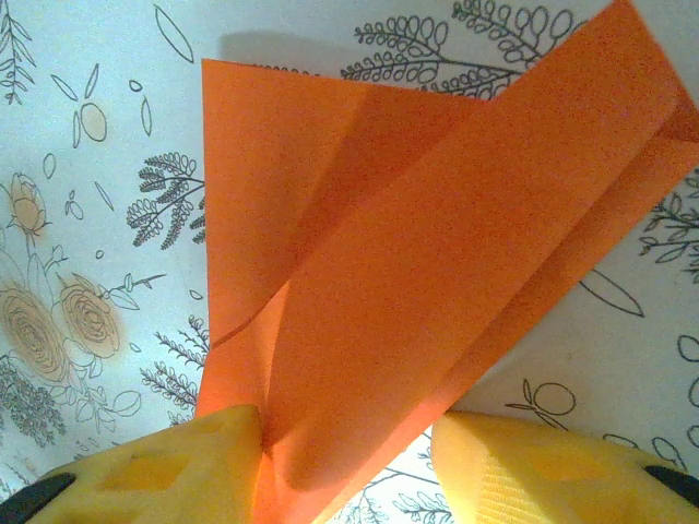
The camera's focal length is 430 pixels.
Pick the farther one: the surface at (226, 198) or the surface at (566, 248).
the surface at (226, 198)
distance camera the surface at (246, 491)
about 0.082 m
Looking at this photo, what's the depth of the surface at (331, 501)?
about 0.099 m
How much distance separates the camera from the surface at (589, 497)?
about 0.058 m
